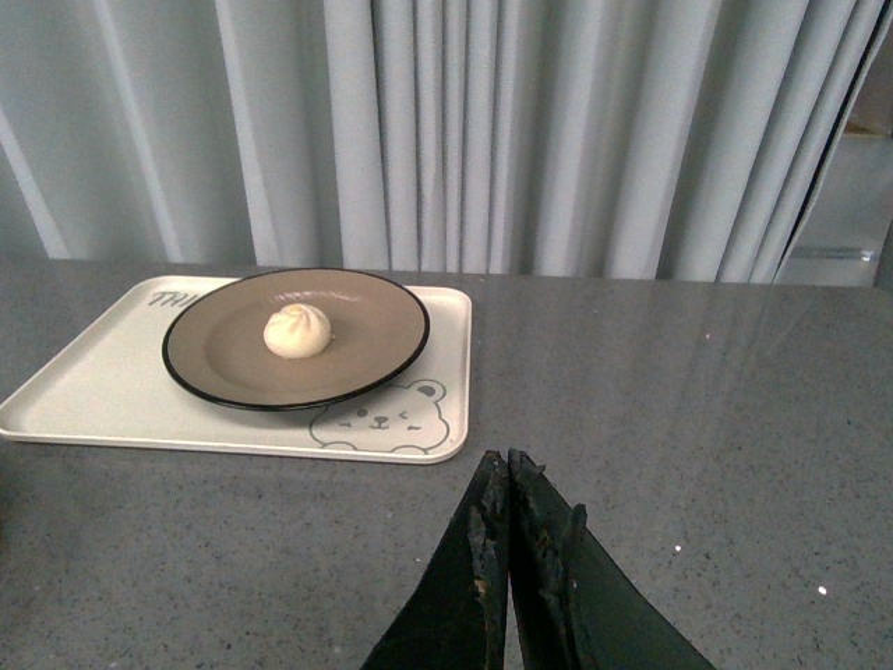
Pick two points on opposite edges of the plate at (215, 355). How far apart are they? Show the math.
Actual size ≈ 22.0 cm
Opposite edges: (163, 339), (426, 339)
Size in pixels = 426 - 163 = 263 px
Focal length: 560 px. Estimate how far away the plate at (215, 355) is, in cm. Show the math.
Distance = focal length · actual size / size in pixels = 560 · 22.0 / 263 = 46.8 cm
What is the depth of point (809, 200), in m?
0.614
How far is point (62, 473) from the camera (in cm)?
39.3
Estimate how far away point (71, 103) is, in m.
0.616
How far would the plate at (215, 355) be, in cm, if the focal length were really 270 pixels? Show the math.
Distance = focal length · actual size / size in pixels = 270 · 22.0 / 263 = 22.6 cm
